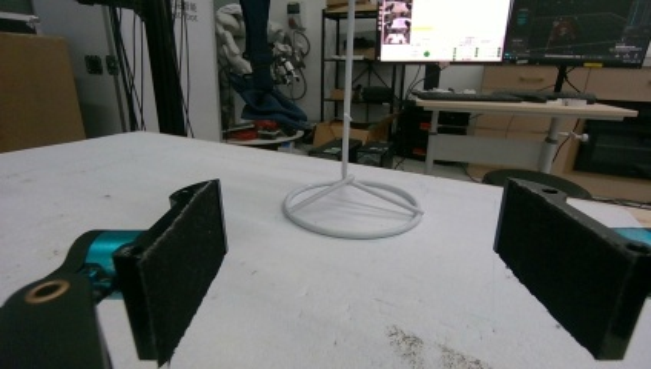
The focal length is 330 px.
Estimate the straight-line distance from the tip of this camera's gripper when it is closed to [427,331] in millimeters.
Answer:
111

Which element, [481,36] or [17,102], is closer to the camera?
[17,102]

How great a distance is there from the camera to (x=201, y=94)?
85.24 inches

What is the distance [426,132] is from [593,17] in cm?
143.3

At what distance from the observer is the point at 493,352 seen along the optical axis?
167 millimetres

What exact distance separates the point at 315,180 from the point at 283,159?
0.111 meters

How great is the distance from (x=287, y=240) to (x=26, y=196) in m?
0.293

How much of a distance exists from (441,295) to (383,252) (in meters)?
0.058

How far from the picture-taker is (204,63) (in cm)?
213.7

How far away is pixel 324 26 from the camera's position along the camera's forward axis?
2.859m

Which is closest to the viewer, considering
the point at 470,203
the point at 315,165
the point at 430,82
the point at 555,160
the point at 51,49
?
the point at 470,203

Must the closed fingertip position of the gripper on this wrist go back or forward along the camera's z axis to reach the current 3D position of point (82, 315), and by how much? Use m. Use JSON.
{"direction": "back", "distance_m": 0.062}

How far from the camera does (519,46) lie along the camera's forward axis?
157.1cm

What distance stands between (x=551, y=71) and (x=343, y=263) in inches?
95.16

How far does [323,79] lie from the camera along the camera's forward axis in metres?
3.048

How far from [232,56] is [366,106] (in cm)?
129.2

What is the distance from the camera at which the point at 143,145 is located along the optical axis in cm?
56.8

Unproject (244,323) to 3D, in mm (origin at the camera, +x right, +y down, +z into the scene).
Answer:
(-44, 77, 184)

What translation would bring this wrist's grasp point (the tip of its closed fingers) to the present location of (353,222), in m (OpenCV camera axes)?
(0.018, 0.028, 0.193)

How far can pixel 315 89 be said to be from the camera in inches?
129.50

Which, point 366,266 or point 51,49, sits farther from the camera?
point 51,49

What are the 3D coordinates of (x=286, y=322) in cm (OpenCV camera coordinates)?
(-2.1, 7.7, 18.5)

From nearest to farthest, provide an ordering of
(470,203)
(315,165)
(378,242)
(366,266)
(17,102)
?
(366,266) → (378,242) → (470,203) → (315,165) → (17,102)

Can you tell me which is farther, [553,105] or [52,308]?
[553,105]

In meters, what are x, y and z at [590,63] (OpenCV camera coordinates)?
(1.174, -0.531, 1.465)

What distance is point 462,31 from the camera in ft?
5.138

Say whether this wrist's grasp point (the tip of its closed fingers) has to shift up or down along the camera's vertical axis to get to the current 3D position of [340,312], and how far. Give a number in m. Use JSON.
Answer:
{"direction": "down", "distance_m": 0.068}
